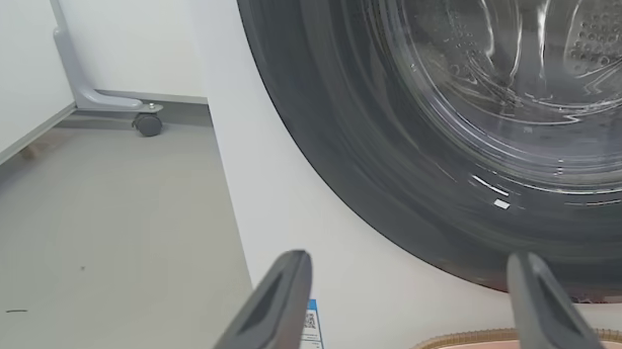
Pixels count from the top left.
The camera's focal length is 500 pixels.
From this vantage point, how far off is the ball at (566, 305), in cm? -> not in this picture
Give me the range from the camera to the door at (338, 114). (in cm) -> 39.1
